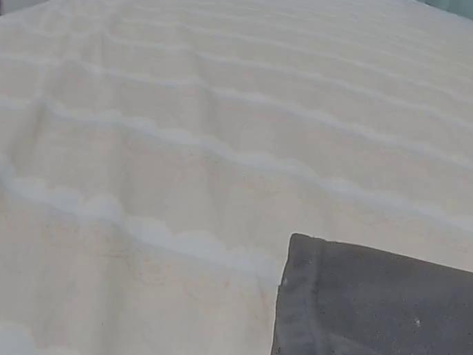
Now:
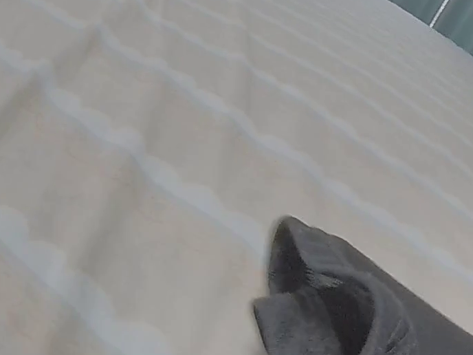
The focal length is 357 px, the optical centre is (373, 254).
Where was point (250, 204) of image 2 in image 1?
[252, 234]
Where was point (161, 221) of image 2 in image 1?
[164, 283]
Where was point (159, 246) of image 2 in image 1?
[170, 311]
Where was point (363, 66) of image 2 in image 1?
[323, 48]
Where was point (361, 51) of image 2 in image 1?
[316, 35]
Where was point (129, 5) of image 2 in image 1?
[67, 67]
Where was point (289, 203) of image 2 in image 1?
[291, 219]
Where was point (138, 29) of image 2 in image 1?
[83, 88]
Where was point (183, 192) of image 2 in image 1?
[178, 243]
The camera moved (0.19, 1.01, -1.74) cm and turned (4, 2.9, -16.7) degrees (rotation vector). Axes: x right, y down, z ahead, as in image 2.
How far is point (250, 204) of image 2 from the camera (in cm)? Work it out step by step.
In image 1: (252, 234)
Lens distortion: small
Without the rotation = (252, 234) rotated by (-4, -2.9, 16.7) degrees = (240, 221)
Parallax in y = 221 - 204 = 17 px
Pixels from centre = 221 - 254 = -33 px
Depth = (focal length * move down - pixels from centre * move ahead) / parallax = (357 * 1.01 - (-33) * (-1.74)) / 17 = (360.57 - 57.42) / 17 = 303.15 / 17 = 17.8 cm
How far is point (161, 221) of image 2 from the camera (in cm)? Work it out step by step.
In image 1: (164, 283)
Lens distortion: too large to triangulate
Estimated depth ≈ 15.2 cm
